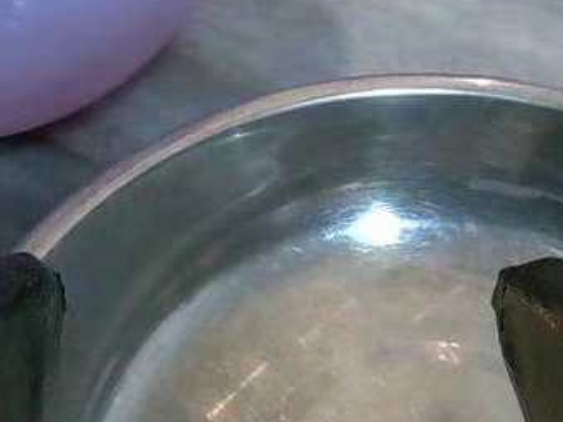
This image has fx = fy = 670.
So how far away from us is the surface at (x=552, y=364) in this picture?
approx. 8.4cm
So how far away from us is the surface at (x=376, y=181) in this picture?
approx. 14.2cm
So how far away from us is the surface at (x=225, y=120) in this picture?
approx. 12.9cm
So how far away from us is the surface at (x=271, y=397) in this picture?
approx. 12.7cm
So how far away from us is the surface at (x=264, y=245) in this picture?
approx. 13.9cm
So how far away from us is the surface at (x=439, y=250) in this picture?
approx. 14.3cm
